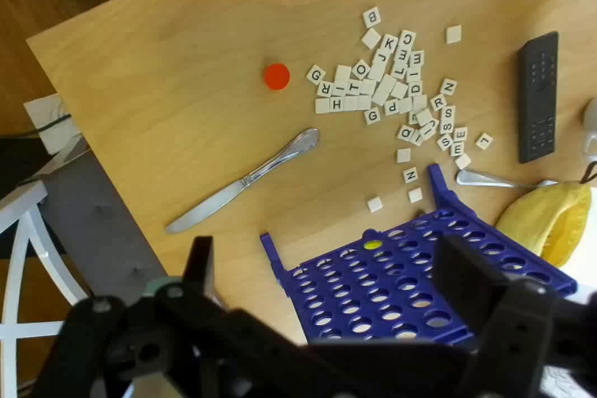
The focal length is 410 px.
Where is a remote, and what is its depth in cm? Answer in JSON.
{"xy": [538, 96], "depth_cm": 55.7}
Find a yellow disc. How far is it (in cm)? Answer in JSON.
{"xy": [372, 245], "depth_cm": 55.7}
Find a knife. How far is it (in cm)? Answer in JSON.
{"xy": [247, 181], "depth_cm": 56.0}
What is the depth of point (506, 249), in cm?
46.0
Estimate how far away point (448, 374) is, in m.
0.09
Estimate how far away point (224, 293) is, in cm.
63.4
